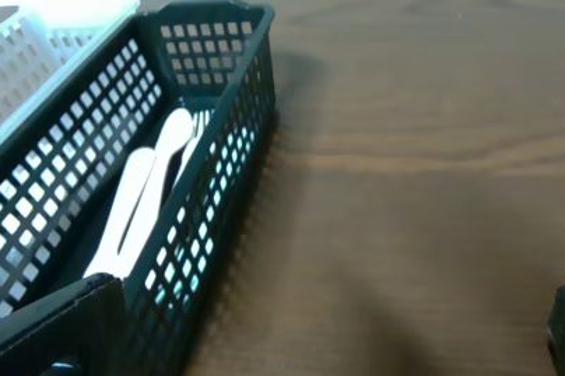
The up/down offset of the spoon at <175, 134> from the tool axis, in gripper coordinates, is 7.1cm down.
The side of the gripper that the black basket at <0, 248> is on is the left.
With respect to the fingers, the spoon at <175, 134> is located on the left.
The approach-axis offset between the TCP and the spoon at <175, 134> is 26.7cm.
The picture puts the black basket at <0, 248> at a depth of 25.1cm.
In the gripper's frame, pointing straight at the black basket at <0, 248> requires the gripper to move down.
